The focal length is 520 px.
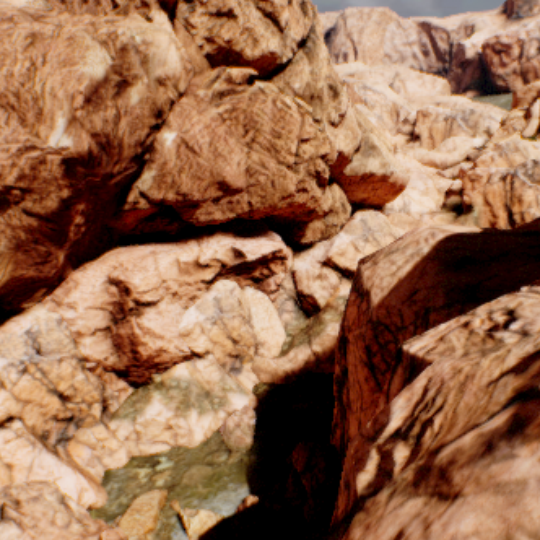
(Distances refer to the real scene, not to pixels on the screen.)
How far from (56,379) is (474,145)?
2056 inches

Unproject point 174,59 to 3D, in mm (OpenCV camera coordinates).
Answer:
(-5783, -13371, 35099)

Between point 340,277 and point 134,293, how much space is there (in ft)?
54.2

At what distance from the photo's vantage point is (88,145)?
28.9 m

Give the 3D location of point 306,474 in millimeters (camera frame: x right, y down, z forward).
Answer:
(1868, 9957, 24955)

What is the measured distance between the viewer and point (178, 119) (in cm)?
3498

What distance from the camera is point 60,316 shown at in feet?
108

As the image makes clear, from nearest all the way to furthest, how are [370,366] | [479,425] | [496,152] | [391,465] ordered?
[479,425] → [391,465] → [370,366] → [496,152]

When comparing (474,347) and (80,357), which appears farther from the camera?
(80,357)

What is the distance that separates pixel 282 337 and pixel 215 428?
9.82 m

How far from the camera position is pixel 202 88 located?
3642cm

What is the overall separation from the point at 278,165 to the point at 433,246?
18544mm

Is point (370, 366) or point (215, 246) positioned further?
point (215, 246)

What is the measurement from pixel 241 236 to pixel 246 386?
440 inches

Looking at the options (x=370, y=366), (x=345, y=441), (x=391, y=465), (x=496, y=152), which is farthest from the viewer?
(x=496, y=152)

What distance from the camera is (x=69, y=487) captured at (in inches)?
1171

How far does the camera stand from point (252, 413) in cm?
3355

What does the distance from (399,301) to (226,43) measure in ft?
86.9

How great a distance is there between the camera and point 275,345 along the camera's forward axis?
4109cm

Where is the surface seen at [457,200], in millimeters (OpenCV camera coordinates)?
(19147, -6976, 50783)

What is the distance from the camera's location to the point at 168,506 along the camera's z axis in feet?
93.5

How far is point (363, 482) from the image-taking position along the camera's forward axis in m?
7.30
